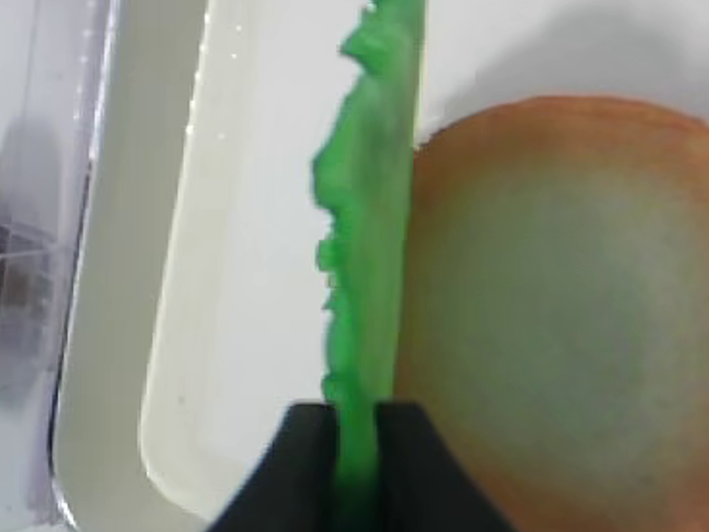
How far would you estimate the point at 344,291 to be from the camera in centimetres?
10.7

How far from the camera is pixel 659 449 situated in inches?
7.14

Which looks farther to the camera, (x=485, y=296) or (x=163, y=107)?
(x=163, y=107)

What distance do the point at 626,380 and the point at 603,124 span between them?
0.163 ft

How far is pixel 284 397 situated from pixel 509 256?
8.4 centimetres

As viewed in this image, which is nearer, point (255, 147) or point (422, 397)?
point (422, 397)

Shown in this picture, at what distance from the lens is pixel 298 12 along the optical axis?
236mm

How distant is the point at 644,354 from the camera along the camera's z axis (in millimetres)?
181

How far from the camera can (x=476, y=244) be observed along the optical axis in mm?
195

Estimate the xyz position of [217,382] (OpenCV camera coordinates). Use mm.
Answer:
(-38, 32, 260)

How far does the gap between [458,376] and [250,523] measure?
116mm

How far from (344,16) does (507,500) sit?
0.390 ft

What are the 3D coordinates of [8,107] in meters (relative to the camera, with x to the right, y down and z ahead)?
(-0.105, -0.048, 0.290)

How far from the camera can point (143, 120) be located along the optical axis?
0.808 feet

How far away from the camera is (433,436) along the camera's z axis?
4.22 inches

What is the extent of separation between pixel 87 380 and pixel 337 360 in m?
0.167

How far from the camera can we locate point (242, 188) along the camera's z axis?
25.0 cm

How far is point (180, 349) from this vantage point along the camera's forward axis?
0.265m

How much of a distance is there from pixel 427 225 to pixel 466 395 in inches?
1.45

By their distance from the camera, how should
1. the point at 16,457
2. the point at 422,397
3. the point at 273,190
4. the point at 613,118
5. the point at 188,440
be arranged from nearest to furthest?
the point at 613,118, the point at 422,397, the point at 273,190, the point at 188,440, the point at 16,457

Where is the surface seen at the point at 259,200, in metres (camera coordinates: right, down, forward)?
(-0.025, -0.017, 0.247)

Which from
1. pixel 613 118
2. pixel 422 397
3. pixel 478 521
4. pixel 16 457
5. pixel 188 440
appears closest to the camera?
pixel 478 521

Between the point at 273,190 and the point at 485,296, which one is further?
the point at 273,190
